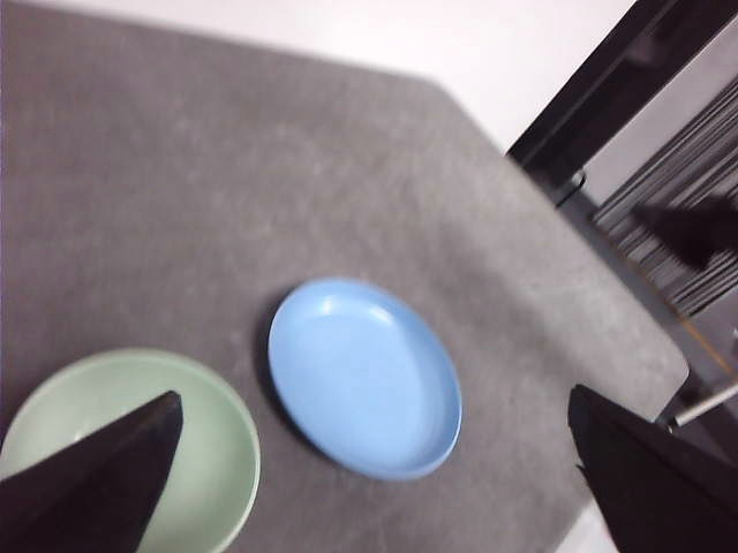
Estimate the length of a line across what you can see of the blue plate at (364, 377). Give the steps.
Real size ≈ 19.8 cm
Opposite edges: (286, 299), (445, 458)
Apparent size = √((445 − 286)² + (458 − 299)²) = 225 px
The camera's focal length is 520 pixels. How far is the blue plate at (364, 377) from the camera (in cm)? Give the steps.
Distance from the camera = focal length × real size ÷ apparent size = 520 × 19.8 ÷ 225 = 45.8 cm
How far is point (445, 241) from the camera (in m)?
0.740
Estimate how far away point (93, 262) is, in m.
0.420
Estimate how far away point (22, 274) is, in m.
0.382
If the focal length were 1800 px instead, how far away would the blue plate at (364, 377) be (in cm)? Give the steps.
Distance from the camera = focal length × real size ÷ apparent size = 1800 × 19.8 ÷ 225 = 158.4 cm
